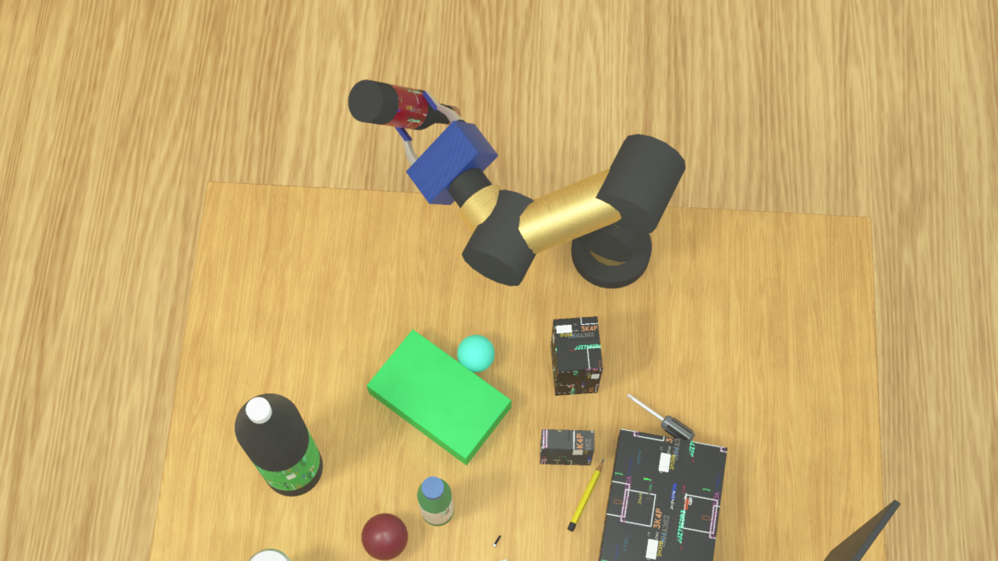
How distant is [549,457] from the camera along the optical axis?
1.965 meters

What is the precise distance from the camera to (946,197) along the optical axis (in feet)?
9.493

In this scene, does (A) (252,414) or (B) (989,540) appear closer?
(A) (252,414)

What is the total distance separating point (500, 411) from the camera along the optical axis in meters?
1.990

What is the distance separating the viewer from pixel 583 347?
194.2 centimetres

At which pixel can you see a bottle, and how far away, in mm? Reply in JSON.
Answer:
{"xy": [435, 501], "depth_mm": 1856}

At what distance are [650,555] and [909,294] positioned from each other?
1.174 m

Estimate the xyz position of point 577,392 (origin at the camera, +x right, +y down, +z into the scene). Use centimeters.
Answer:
(11.7, 16.8, 203.3)

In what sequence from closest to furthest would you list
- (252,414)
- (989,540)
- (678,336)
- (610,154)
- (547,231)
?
(252,414)
(547,231)
(678,336)
(989,540)
(610,154)

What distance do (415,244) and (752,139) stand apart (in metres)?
1.087

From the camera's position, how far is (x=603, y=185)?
184.8 centimetres

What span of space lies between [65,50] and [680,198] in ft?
4.610

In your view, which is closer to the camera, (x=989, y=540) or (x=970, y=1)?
(x=989, y=540)

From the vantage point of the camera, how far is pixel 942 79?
9.837 ft

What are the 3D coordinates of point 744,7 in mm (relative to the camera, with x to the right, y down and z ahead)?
(556, -618, 3068)

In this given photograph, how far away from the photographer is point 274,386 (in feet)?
6.724

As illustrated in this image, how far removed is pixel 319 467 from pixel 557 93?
4.223ft

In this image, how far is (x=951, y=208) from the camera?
2884 millimetres
